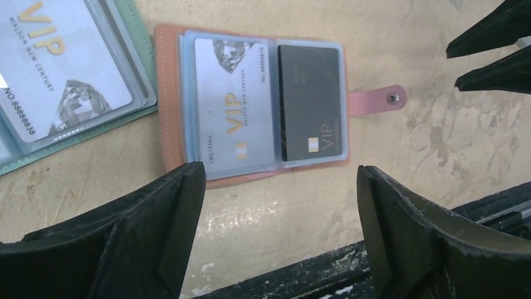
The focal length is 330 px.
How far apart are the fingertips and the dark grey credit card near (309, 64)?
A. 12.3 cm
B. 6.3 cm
A. 12.3 cm
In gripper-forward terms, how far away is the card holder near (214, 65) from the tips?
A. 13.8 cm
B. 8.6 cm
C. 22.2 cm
B. 8.6 cm
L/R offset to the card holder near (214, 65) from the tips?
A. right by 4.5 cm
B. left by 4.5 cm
B. left by 4.5 cm
